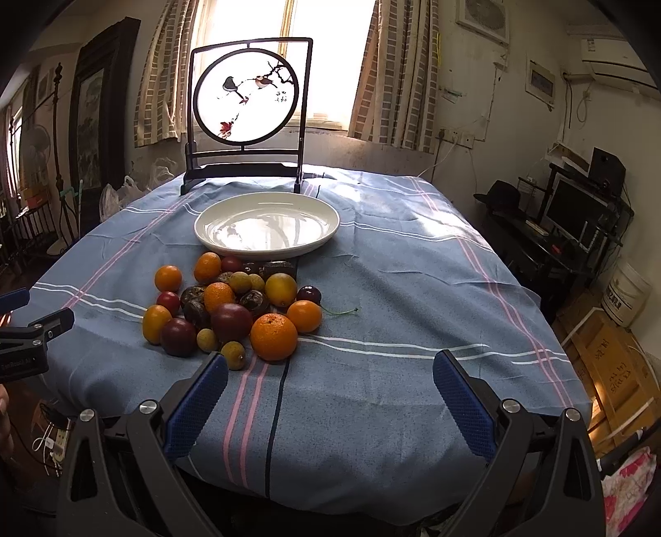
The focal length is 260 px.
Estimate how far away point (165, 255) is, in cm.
36.0
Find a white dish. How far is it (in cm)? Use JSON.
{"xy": [258, 226], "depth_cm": 44.6}
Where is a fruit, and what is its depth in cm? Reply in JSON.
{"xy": [274, 336], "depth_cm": 22.0}
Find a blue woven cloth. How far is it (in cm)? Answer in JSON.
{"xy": [363, 433], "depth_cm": 17.0}
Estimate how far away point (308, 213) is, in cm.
49.7
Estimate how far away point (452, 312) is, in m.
0.309
